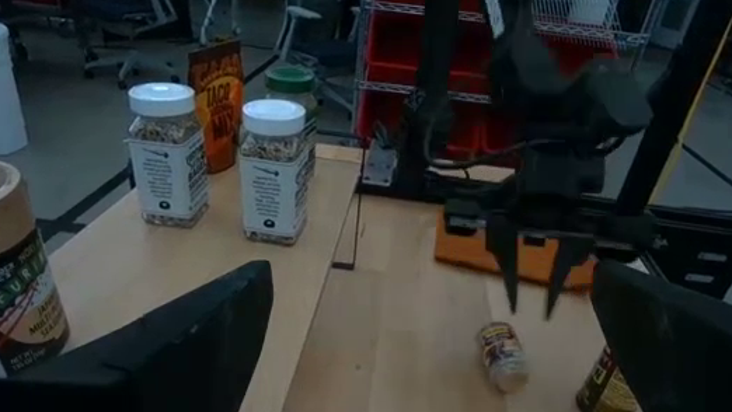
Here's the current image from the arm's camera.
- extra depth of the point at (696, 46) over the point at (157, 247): 23.2 cm
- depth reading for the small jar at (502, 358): 43.1 cm
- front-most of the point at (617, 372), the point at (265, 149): the point at (265, 149)
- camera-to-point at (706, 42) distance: 57.6 cm
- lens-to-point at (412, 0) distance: 179.8 cm
